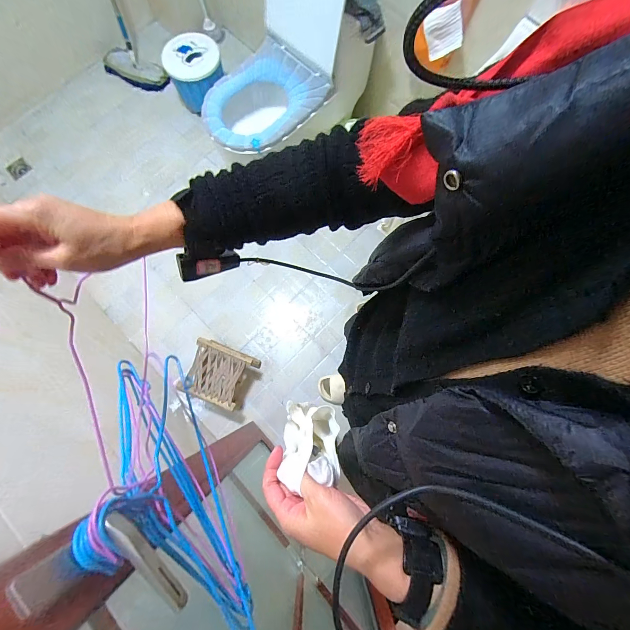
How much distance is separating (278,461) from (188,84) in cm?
176.8

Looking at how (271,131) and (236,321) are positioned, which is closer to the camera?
(271,131)

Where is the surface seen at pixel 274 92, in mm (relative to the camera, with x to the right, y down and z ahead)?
(-174, -954, 1303)

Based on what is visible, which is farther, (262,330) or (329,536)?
(262,330)

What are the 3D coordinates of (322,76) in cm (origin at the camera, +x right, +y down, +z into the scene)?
(2.8, -94.0, 119.8)

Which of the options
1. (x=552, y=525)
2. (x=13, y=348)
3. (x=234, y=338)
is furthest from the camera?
(x=234, y=338)

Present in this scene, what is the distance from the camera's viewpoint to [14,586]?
24.7 cm

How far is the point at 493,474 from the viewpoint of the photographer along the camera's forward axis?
7.15 inches

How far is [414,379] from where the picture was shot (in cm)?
27.4

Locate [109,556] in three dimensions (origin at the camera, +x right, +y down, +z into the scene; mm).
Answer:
(-202, 237, 299)

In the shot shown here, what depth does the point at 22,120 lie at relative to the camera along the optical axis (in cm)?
138.5

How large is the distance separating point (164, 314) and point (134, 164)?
3.087 feet

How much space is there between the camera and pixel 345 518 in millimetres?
280

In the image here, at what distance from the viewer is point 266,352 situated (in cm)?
141.7

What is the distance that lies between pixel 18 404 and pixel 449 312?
0.840 metres

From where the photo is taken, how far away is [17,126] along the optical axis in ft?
4.600

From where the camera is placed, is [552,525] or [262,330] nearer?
[552,525]

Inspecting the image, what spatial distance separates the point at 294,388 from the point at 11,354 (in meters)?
0.936

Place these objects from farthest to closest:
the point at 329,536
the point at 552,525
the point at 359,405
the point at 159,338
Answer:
the point at 159,338 → the point at 359,405 → the point at 329,536 → the point at 552,525

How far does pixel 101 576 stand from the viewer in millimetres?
303

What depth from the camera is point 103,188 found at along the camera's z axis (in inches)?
67.85

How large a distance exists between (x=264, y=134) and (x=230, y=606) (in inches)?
52.20

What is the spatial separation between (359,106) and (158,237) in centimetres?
146.5
